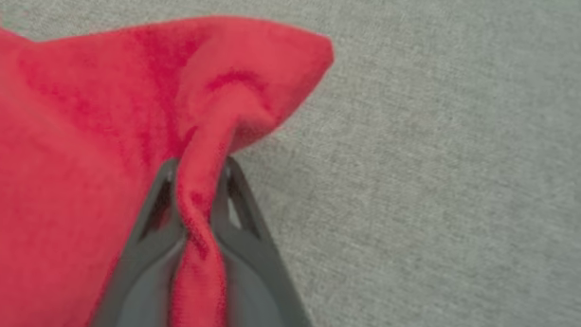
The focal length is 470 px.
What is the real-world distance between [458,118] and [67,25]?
149 millimetres

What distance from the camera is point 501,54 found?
0.689ft

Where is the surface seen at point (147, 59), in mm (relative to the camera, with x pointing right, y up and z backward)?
(-37, 28, -118)

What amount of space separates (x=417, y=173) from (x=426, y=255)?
28 millimetres

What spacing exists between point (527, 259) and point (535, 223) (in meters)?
0.014

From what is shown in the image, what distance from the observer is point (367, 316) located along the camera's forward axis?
0.131 metres

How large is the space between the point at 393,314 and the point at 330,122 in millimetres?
64

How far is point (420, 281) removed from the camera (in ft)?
0.460

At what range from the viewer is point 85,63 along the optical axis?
11.9 centimetres

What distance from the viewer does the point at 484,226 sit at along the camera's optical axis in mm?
156

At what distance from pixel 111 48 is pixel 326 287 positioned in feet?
0.286

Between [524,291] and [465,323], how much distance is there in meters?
0.022

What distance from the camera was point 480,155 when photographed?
0.564 ft

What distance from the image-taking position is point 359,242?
143 millimetres

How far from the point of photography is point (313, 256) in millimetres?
137

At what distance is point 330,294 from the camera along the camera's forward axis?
0.433 ft

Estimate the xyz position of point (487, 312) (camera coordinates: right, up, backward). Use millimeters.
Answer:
(51, -39, -140)

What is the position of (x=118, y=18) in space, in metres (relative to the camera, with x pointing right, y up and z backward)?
(-0.068, 0.059, -0.176)
